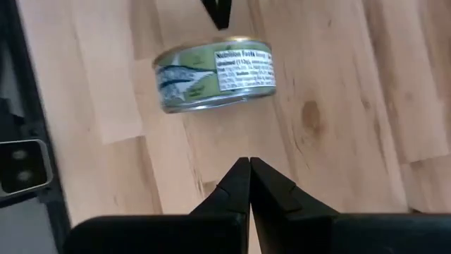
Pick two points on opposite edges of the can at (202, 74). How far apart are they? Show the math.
True span ≈ 7.6 cm
Edge pixels: (157, 84), (272, 61)
Span in the image = √((272 − 157)² + (84 − 61)²) = 117 px
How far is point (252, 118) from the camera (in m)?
0.211
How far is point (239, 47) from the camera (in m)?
0.133
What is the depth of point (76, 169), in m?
0.224
